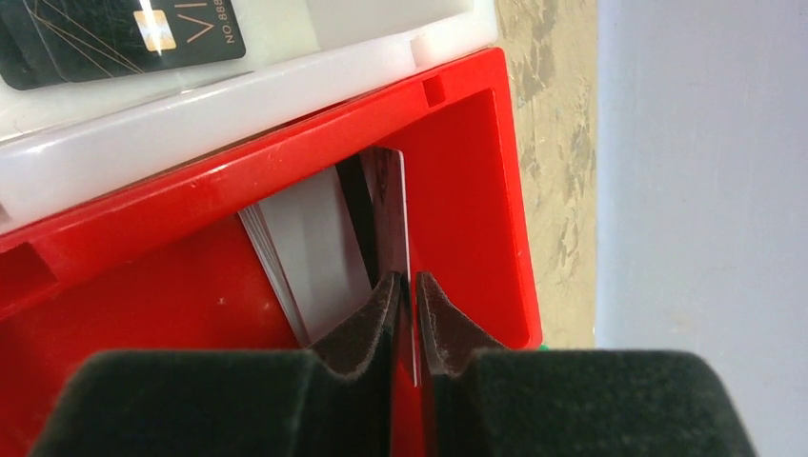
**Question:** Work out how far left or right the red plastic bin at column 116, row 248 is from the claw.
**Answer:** left 0.044 m

